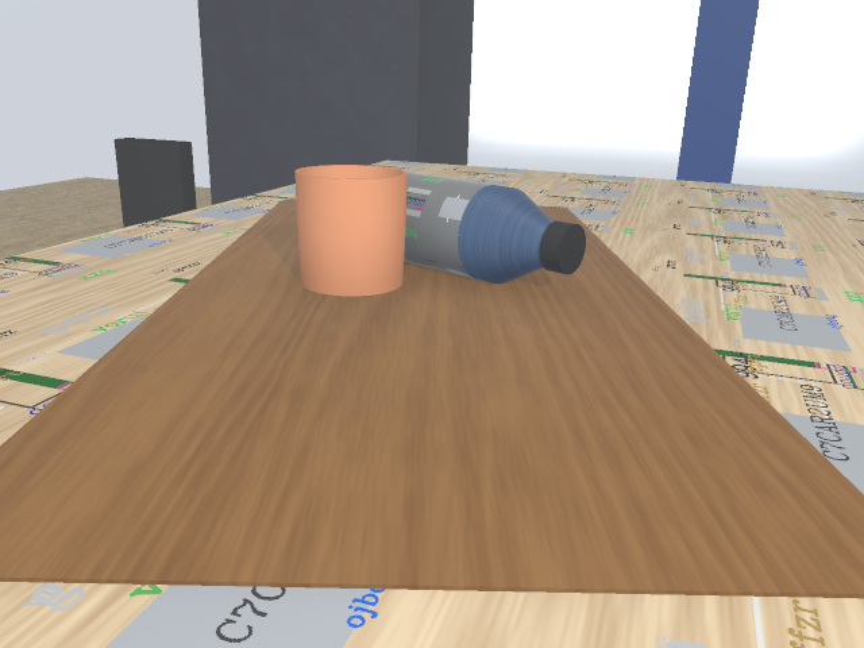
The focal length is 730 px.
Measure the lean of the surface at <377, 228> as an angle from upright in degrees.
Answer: 1 deg
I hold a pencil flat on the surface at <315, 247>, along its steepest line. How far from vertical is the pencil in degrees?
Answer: 2 deg
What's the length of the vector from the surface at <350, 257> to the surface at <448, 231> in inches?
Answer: 2.6 inches
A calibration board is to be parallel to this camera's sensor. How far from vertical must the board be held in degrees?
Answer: 19 deg
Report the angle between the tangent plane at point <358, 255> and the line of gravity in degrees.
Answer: 2 deg
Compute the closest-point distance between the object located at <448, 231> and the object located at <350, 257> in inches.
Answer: 0.2 inches
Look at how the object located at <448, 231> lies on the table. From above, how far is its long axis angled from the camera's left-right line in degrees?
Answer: 42 deg
